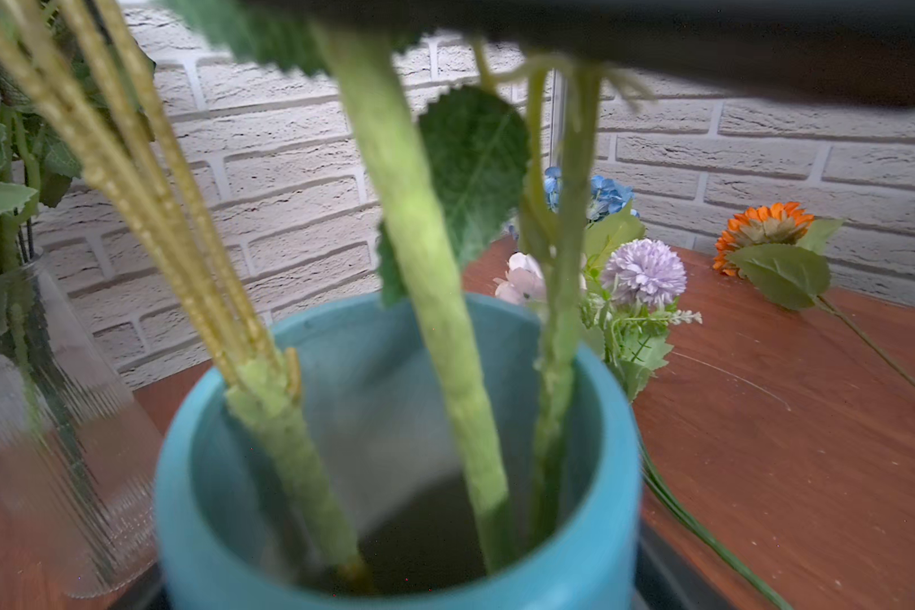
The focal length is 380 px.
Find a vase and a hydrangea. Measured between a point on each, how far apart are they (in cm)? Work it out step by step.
Vase: at (61, 439), depth ≈ 22.0 cm
Hydrangea: at (644, 277), depth ≈ 34.3 cm
Offset across the image ≈ 42.2 cm
Depth offset = 34.3 − 22.0 = 12.3 cm
Total distance = √(offset across the image² + depth offset²) = √(42.2² + 12.3²) = 44.0 cm
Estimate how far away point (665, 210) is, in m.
0.63
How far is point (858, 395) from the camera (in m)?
0.33
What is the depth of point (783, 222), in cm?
47.4
